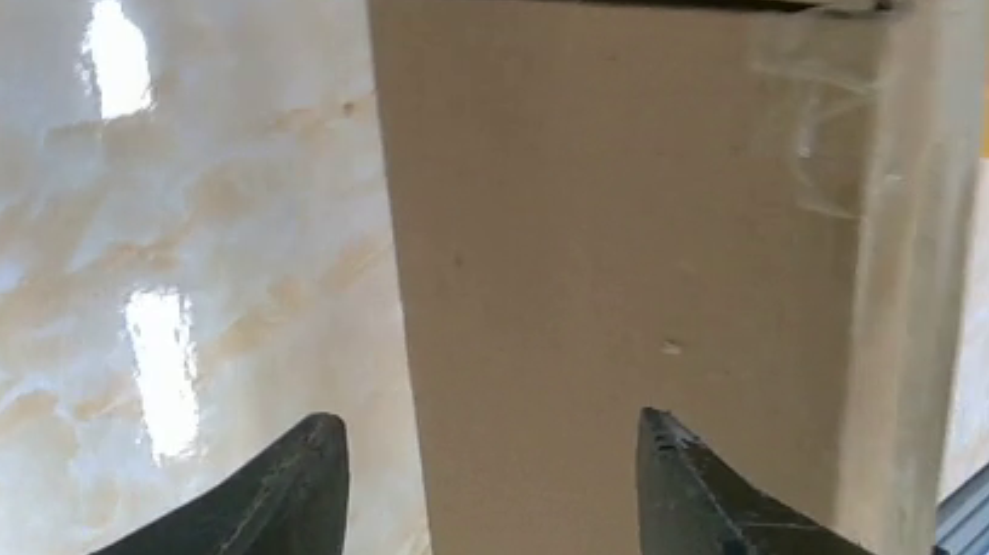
> Camera view: the box seen at (682, 178) left or right of the gripper?
Right
> Robot self-check: advance 30mm in gripper direction; still short of the box seen at (682, 178)?
Yep
